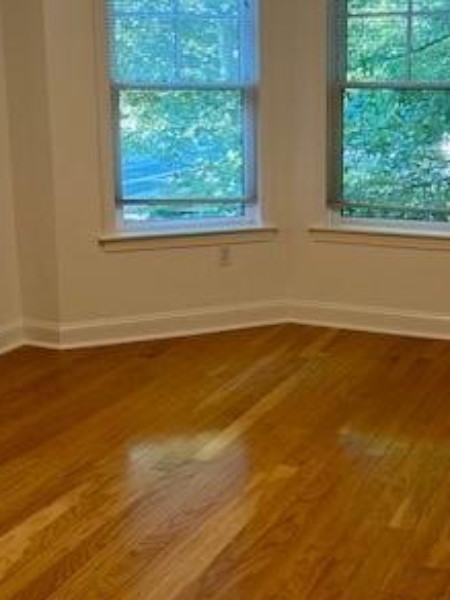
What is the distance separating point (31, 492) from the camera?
3.28m

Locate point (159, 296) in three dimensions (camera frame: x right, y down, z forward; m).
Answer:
(-0.34, -0.02, 5.00)

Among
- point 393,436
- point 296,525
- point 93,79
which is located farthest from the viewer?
point 93,79

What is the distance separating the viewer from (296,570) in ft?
9.04

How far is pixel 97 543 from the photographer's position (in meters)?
2.93

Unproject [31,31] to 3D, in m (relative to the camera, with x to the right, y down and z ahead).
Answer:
(-0.93, -1.29, 4.54)

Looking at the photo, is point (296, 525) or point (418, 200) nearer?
point (296, 525)

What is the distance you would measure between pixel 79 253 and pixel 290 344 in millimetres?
1177

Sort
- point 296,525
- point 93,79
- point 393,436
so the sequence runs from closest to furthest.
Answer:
1. point 296,525
2. point 393,436
3. point 93,79

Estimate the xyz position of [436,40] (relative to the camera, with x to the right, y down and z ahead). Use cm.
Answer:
(107, -131, 467)

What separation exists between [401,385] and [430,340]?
72 centimetres

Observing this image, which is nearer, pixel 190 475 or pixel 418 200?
pixel 190 475

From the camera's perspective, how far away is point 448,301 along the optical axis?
490 centimetres

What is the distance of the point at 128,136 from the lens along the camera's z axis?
190 inches

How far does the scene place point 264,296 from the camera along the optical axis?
17.1ft

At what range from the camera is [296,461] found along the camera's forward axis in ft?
11.4

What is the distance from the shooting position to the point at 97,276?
488 centimetres

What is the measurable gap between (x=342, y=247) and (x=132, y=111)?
4.38 feet

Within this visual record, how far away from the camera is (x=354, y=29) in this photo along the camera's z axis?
15.9ft

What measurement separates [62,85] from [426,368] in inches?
87.6

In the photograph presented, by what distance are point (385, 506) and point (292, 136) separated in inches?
97.2

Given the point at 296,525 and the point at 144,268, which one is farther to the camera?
the point at 144,268

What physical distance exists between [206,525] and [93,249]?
2.14 meters
